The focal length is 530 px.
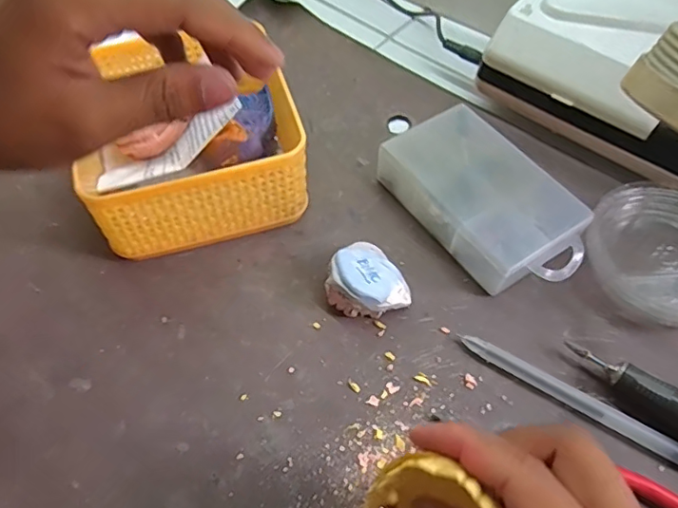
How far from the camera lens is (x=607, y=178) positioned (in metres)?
0.369

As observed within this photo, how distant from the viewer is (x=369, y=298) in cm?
29.9

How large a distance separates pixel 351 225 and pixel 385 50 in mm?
186

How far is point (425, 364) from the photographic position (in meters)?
0.300

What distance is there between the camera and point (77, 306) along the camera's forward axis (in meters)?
0.313

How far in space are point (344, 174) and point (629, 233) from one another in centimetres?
18.4

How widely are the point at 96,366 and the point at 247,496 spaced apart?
0.377 ft

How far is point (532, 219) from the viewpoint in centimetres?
32.0

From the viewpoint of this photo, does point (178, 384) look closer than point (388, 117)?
Yes

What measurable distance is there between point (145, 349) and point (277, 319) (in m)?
0.078

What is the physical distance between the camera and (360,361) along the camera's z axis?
0.299 meters

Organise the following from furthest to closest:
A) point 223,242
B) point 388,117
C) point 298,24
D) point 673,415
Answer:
point 298,24 → point 388,117 → point 223,242 → point 673,415

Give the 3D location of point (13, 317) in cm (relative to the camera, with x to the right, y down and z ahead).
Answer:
(-19.4, 3.8, 30.5)

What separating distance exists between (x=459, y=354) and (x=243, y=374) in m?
0.122

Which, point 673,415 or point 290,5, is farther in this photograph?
point 290,5

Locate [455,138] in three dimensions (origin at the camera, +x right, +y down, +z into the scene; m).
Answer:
(0.076, -0.076, 0.360)

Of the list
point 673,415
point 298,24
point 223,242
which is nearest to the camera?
point 673,415

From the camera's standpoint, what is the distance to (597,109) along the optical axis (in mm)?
352

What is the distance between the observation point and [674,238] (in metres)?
0.338

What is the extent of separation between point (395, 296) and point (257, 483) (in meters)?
0.125

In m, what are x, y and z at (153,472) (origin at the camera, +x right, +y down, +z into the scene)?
(-0.096, 0.113, 0.264)

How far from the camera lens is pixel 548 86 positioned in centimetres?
36.6

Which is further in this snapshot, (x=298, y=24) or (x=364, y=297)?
(x=298, y=24)
